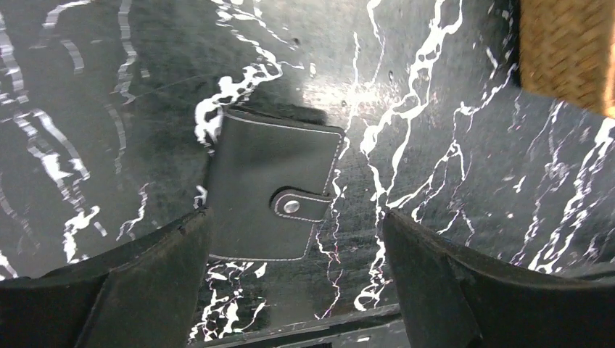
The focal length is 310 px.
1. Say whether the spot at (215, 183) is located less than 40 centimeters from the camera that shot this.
yes
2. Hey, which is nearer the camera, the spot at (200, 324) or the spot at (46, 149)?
the spot at (46, 149)
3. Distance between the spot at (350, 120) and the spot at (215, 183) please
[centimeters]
roughly 9.5 centimeters
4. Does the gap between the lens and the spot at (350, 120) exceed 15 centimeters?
yes
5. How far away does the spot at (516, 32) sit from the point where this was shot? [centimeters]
roughly 20.2 centimeters
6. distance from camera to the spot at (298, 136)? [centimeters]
roughly 17.9 centimeters
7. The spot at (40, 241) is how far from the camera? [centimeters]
roughly 19.6 centimeters
